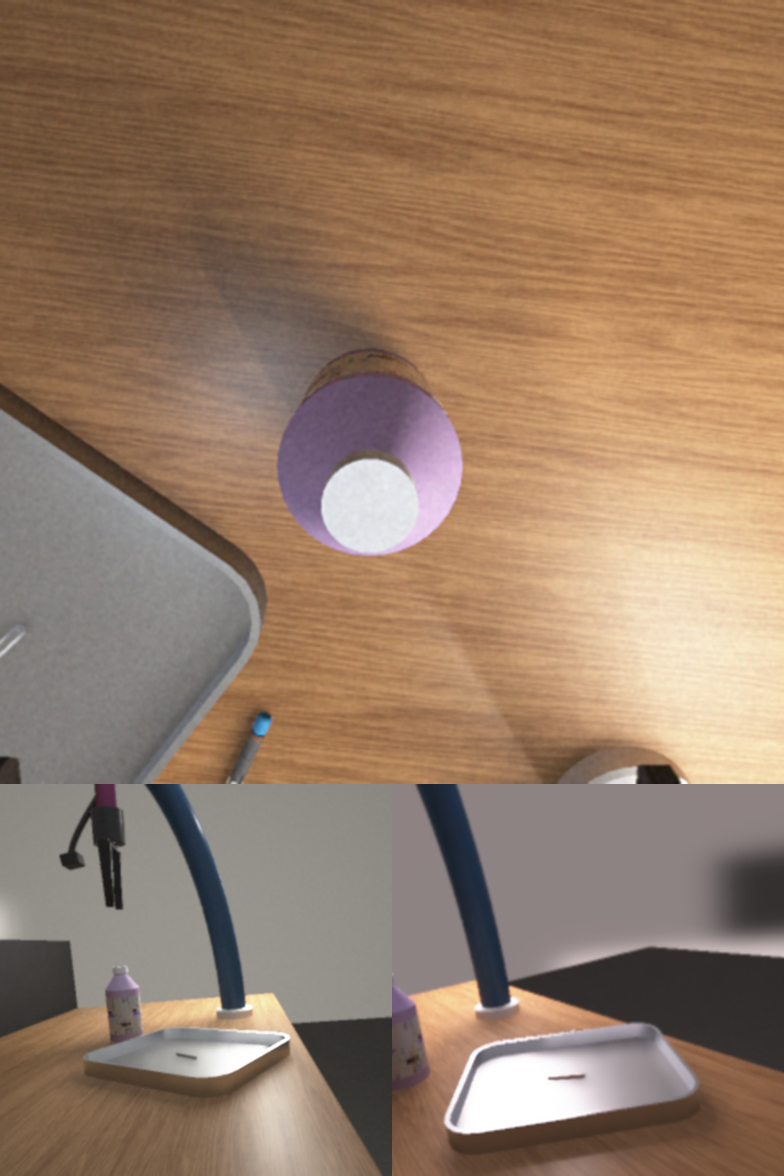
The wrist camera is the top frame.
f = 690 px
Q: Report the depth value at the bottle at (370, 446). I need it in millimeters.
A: 230 millimetres.
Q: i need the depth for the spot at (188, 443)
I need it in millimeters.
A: 361 millimetres.
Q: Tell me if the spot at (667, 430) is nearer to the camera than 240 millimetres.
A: No.
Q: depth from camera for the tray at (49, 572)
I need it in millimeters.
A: 366 millimetres.
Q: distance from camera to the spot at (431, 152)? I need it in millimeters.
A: 341 millimetres.
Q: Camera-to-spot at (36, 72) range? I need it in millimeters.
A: 330 millimetres.
